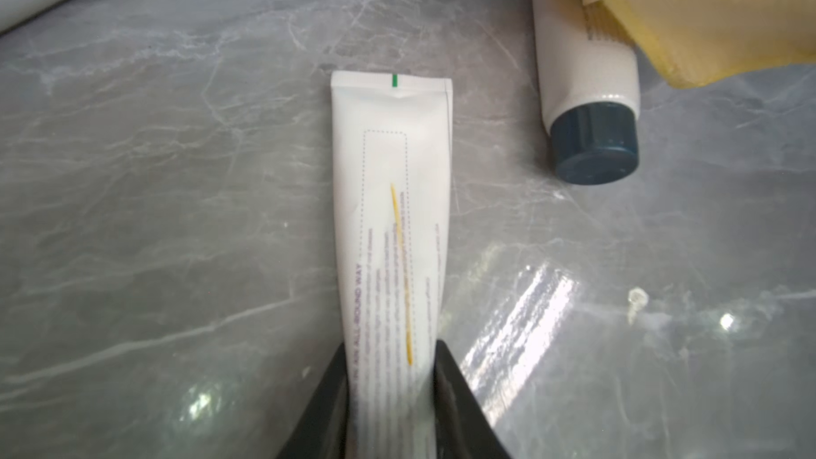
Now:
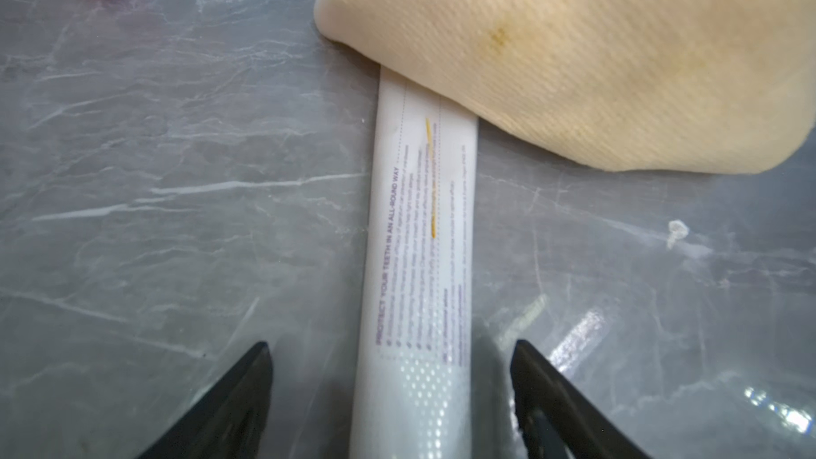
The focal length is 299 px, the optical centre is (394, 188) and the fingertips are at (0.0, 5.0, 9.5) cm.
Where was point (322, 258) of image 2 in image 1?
[248, 426]
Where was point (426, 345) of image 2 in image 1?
out of view
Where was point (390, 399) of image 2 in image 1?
out of view
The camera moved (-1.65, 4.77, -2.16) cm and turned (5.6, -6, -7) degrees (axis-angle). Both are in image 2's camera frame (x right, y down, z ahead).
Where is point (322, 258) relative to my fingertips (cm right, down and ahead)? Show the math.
In image 1: (248, 426)
Lens distortion: small
Corrected for the turn = (248, 426) rotated by (-5.6, 6, 7) degrees = (245, 444)
Shift in y = 444 − 258 = 186 px
Pixels from centre = 444 − 188 = 256 px
Depth = (focal length × move down − pixels from centre × move ahead) / shift = (299 × 4.77 − 256 × (-2.16)) / 186 = (1426.23 − (-552.96)) / 186 = 1979.19 / 186 = 10.6 cm
Right of the camera ≈ -2.6 cm
Down from the camera ≈ 2.3 cm
From the fingertips = (right, down, depth) − fingertips = (-2.6, 2.3, 10.6) − (0.0, 5.0, 9.5) = (-2.6, -2.7, 1.1) cm
If I closed now, would that point be between the fingertips? no
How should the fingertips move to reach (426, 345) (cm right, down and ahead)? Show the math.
In image 1: out of view, so can't triangulate
Depth ≈ 9.4 cm
Right of the camera ≈ 1.0 cm
Down from the camera ≈ 4.7 cm
From the fingertips = (right, down, depth) − fingertips = (1.0, 4.7, 9.4) − (0.0, 5.0, 9.5) = (1.0, -0.3, -0.1) cm
If I closed now, would that point be between the fingertips? yes
